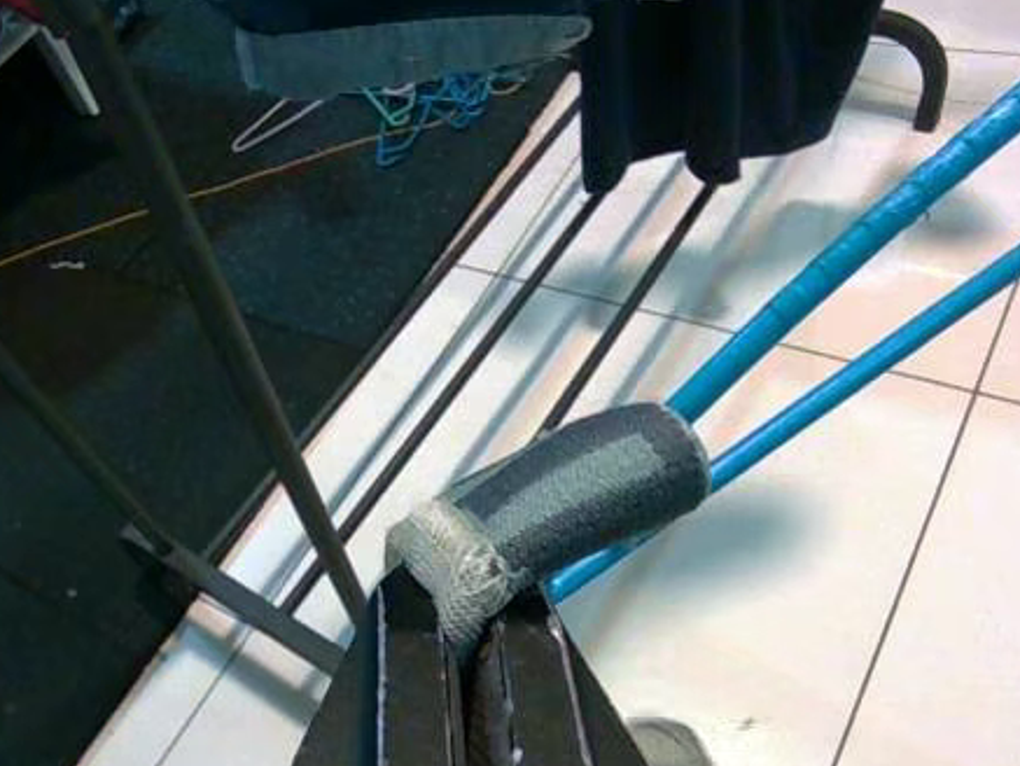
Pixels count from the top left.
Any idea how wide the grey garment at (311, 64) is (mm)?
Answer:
31 millimeters, roughly.
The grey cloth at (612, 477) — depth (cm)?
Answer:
Its depth is about 8.7 centimeters.
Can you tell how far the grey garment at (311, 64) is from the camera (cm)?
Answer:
Estimated at 53.2 centimeters.
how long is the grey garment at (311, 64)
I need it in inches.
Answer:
I'd put the grey garment at (311, 64) at 7.7 inches.
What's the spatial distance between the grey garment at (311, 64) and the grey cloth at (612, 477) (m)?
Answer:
About 0.501 meters, straight-line.
